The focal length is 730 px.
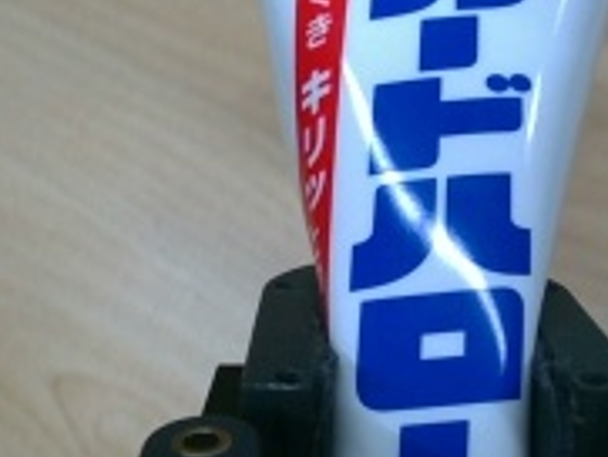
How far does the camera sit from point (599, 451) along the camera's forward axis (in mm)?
71

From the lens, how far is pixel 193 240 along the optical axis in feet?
0.783

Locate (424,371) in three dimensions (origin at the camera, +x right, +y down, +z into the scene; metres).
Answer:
(0.014, 0.016, 0.082)

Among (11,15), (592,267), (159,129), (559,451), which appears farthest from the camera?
(11,15)

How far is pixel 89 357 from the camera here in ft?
0.732

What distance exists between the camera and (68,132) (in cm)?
27.2

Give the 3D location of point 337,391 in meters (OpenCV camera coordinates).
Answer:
(0.004, 0.019, 0.083)

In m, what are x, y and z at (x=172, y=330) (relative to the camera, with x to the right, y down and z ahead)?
(-0.039, 0.031, 0.223)

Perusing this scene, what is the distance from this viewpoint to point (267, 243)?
0.233 metres

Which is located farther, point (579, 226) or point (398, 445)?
point (579, 226)

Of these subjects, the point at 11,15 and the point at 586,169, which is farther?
the point at 11,15

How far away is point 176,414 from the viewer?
0.685ft

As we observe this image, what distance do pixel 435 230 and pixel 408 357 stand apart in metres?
0.015

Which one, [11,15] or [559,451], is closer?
[559,451]

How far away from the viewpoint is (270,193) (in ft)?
0.798

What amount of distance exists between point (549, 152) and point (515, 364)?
0.025 meters

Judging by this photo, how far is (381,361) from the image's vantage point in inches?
3.25

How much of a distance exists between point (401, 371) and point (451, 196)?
2.1cm

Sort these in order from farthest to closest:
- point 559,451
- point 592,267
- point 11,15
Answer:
point 11,15 > point 592,267 > point 559,451

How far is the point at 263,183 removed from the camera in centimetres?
24.6

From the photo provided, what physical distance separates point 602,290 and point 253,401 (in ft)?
0.526

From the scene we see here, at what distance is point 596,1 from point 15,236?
213 millimetres

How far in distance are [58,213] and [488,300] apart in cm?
20.1
